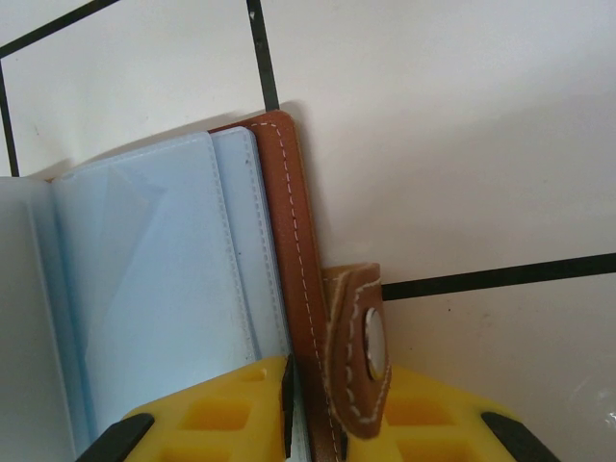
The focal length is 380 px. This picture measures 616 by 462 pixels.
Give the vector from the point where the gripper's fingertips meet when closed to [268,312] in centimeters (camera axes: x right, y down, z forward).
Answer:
(-1.2, -1.5, 0.1)

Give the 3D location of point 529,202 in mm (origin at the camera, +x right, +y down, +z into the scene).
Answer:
(47, -7, 81)

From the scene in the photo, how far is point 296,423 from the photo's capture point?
0.09 metres

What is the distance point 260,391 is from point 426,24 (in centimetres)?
8.7

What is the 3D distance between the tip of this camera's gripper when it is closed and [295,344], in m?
0.009

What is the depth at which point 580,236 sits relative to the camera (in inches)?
3.06

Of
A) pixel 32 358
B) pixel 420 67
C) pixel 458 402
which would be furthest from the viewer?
pixel 32 358

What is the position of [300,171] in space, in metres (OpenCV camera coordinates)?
(-0.002, -0.015, 0.092)

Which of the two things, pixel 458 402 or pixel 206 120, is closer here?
pixel 458 402

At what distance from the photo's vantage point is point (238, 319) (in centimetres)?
9.6

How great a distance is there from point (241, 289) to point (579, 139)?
8.2 cm

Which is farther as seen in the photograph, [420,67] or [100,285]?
[100,285]

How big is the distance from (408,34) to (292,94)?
0.03m

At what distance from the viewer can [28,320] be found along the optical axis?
110 millimetres

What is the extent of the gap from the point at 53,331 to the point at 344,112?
10.8cm

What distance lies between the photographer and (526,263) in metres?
0.08

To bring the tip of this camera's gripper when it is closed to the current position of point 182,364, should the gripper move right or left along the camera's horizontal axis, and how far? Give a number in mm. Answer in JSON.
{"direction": "left", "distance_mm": 36}

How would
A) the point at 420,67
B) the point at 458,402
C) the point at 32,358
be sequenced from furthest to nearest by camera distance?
the point at 32,358 > the point at 420,67 > the point at 458,402

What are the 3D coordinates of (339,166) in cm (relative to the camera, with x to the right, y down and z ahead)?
(0.8, -1.7, 9.4)

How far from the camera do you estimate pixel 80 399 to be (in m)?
0.12

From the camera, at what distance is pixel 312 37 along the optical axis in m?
0.10

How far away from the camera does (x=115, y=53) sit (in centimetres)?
11.5

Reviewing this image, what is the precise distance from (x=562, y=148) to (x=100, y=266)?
0.12m

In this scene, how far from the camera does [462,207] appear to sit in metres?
0.09

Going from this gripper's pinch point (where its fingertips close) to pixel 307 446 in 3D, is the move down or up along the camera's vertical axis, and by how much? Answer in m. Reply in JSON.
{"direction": "down", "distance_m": 0.018}

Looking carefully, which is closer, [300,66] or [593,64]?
[593,64]
